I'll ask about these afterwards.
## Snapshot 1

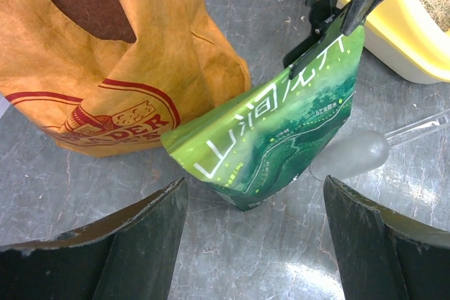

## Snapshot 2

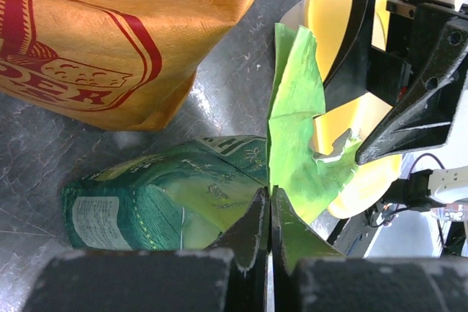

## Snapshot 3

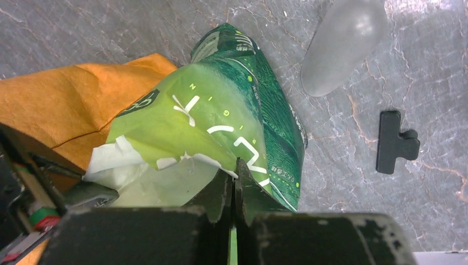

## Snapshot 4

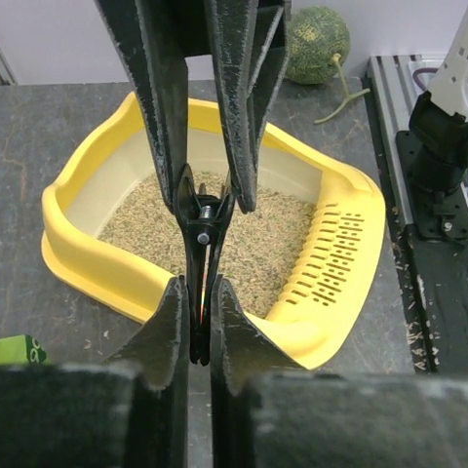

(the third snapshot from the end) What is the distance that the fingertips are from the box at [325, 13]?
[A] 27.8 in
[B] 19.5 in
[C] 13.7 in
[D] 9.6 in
C
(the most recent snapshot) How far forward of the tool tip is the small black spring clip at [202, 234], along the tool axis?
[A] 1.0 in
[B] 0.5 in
B
